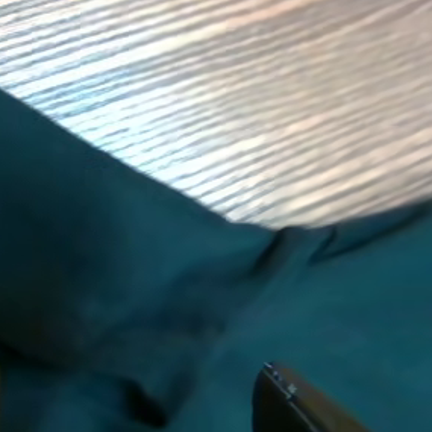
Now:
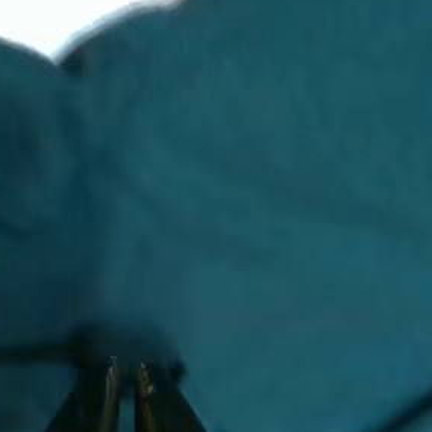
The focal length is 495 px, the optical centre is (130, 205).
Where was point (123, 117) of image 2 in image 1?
[325, 368]
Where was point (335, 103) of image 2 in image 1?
out of view
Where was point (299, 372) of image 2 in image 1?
out of view
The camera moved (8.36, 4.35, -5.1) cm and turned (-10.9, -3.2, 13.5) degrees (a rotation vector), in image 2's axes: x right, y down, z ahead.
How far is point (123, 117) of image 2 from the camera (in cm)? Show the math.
In image 1: (325, 368)
Lens distortion: small
Corrected for the turn = (325, 368) rotated by (10.9, 3.2, -13.5) degrees = (372, 220)
Disparity in x = 372 - 123 = 249 px
Pixels from centre = 372 - 130 = 242 px
Depth = (focal length × move right - pixels from centre × move ahead) / disparity = (495 × 8.36 - 242 × (-5.1)) / 249 = (4138.2 - (-1234.2)) / 249 = 5372.4 / 249 = 21.6 cm
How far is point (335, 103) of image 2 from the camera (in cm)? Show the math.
In image 1: out of view, so can't triangulate
Estimated depth ≈ 22.7 cm
